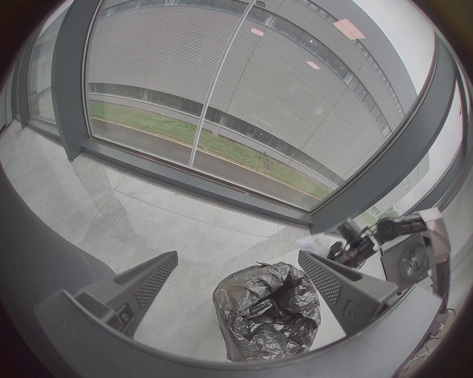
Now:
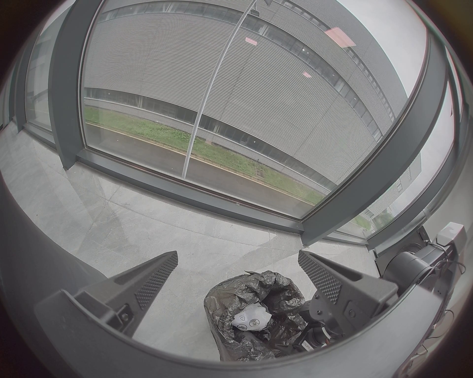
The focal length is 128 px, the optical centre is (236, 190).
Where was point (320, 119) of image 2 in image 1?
[328, 111]
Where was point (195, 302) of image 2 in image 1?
[202, 295]
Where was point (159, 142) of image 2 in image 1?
[165, 134]
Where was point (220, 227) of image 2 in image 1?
[226, 220]
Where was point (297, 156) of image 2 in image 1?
[305, 149]
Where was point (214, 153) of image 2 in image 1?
[221, 145]
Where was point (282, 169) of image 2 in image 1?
[289, 161]
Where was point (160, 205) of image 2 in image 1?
[167, 198]
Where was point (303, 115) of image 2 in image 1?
[311, 107]
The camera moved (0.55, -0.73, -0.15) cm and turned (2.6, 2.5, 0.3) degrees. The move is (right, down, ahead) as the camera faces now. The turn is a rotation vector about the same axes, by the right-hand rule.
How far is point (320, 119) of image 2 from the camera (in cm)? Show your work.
In image 1: (328, 111)
Lens distortion: too large to triangulate
Depth by eye ~ 38.5 cm
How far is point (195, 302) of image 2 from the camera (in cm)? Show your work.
In image 1: (202, 295)
Lens distortion: too large to triangulate
Depth by eye ~ 32.3 cm
